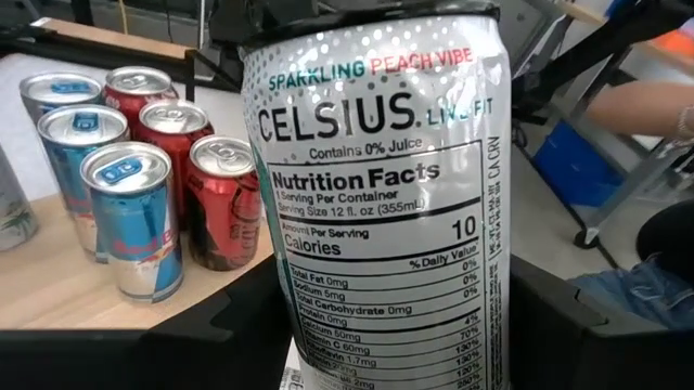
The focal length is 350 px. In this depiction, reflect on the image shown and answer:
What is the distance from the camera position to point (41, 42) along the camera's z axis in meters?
0.616

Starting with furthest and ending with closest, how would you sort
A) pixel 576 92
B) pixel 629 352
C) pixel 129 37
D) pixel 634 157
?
1. pixel 576 92
2. pixel 634 157
3. pixel 129 37
4. pixel 629 352

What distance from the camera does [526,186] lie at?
2549 mm

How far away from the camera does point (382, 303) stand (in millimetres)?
66

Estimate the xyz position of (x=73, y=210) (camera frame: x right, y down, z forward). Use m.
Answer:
(-0.221, 0.010, 0.277)

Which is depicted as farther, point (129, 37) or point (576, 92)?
point (576, 92)

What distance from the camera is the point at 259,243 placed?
1.255ft

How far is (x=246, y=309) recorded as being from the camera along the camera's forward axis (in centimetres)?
6.6

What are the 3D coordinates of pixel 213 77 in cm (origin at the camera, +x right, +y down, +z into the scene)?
(-27.8, -24.5, 70.9)

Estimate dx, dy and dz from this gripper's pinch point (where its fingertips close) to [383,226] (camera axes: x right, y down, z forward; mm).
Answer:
(-4, -14, -48)

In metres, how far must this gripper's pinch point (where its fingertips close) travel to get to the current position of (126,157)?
0.213

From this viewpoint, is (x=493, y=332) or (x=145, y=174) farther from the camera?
(x=145, y=174)

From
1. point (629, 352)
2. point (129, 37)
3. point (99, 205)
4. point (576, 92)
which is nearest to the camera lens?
point (629, 352)

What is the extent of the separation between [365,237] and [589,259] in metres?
2.492

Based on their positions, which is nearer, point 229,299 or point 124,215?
point 229,299

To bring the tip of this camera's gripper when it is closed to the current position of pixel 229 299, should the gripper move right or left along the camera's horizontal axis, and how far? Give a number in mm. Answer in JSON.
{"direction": "left", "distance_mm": 34}

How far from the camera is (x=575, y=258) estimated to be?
6.703 feet

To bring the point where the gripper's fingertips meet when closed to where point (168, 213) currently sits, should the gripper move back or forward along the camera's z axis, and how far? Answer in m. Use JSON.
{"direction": "forward", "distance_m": 0.144}

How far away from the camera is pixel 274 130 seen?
0.204ft

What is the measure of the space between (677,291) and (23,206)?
90.2 cm

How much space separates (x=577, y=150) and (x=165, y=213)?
2923mm

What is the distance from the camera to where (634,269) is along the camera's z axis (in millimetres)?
695

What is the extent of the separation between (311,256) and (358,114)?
1.14 inches

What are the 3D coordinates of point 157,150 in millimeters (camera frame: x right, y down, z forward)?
(-139, -35, 252)

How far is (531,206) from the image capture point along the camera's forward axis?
2.356 m

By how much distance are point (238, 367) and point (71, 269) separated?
0.337 m

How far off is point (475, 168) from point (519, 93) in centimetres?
77.8
